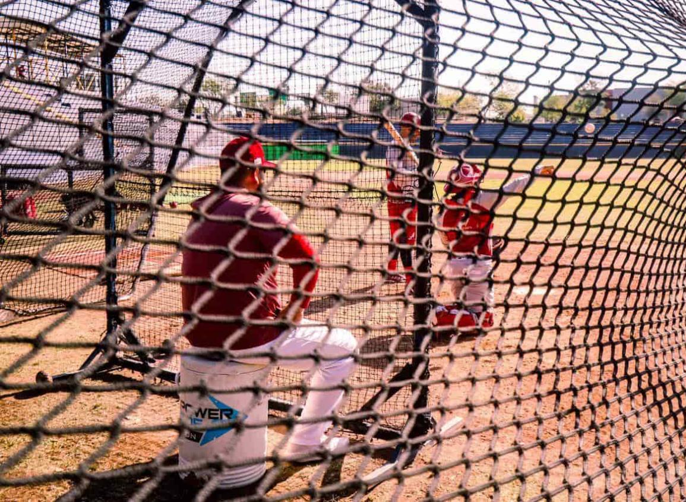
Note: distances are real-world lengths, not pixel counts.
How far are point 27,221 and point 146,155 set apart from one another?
17.4 ft

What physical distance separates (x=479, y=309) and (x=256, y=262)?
11.5 feet

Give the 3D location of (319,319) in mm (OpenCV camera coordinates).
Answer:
(-249, 723, 5645)

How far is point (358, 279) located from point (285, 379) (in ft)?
9.97

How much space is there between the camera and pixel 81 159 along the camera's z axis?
1.35 meters

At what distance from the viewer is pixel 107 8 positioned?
3936mm

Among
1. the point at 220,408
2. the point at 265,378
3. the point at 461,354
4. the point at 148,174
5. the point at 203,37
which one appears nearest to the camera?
the point at 148,174

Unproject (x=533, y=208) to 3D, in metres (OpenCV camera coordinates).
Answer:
(4.57, -1.01, 12.90)

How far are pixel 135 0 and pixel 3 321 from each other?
5.27m

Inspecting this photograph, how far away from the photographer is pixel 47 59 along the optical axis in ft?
9.39

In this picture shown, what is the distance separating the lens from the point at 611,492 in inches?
92.5

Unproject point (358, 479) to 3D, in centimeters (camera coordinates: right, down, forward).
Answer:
(5, 69, 163)

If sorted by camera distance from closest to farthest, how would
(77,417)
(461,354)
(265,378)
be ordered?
(265,378) → (461,354) → (77,417)

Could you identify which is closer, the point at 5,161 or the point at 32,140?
the point at 32,140

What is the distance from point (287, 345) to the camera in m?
2.82

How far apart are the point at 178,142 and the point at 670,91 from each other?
3.57 metres

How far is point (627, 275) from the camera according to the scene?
7.28 meters

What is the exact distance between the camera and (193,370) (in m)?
2.65

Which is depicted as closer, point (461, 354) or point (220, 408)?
point (461, 354)

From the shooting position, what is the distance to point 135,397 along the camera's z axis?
404 cm

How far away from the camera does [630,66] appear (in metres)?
2.41

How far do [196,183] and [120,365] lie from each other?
366 centimetres

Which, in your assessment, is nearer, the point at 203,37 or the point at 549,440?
the point at 549,440
